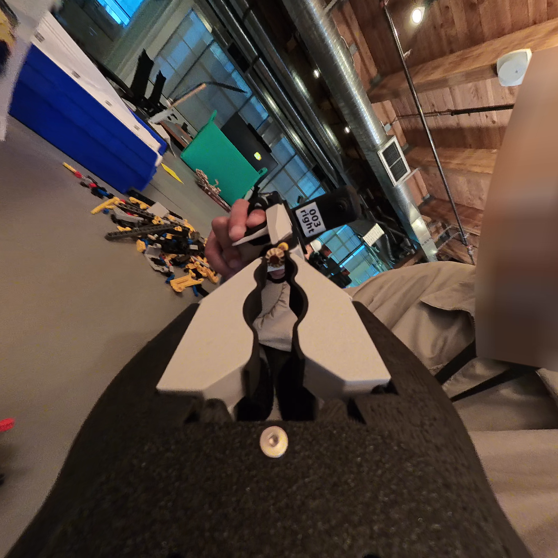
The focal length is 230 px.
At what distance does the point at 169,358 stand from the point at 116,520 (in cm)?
3.7

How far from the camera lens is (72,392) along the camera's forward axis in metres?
0.162

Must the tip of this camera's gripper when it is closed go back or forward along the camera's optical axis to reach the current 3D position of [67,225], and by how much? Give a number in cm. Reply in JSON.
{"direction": "forward", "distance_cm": 11.8}

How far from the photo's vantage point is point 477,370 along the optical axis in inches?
13.17

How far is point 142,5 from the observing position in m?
4.548

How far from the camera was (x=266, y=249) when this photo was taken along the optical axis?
23.7 cm

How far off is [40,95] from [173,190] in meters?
0.378

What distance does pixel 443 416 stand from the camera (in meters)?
0.058

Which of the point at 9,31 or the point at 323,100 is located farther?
the point at 323,100

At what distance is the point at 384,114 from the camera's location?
3.945 metres

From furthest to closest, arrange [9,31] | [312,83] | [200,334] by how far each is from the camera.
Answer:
[312,83] → [9,31] → [200,334]

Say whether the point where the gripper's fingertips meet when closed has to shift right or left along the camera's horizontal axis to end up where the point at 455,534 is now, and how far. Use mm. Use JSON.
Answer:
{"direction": "right", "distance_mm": 29}

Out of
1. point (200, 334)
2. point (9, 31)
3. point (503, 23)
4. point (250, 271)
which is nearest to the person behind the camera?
point (200, 334)

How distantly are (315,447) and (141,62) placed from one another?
3.424 m

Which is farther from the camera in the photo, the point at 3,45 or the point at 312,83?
the point at 312,83

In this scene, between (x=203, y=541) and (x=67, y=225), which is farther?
(x=67, y=225)

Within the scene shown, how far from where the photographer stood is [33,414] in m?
0.140

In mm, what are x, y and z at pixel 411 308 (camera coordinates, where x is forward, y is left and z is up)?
(432, -244, -55)

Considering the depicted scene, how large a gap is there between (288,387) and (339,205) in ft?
0.891

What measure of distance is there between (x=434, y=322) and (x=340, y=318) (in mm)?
404

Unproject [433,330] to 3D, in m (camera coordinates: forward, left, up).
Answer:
(0.397, -0.261, -0.087)

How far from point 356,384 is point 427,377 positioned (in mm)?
22

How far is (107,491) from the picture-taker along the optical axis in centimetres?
4.3

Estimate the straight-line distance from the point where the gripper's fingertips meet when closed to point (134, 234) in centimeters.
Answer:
28.6

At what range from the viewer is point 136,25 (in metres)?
4.644

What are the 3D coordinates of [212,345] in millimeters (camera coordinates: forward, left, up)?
(76, 22, -22)

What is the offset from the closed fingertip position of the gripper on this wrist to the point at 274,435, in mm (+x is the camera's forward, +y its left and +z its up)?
(-101, 1, -49)
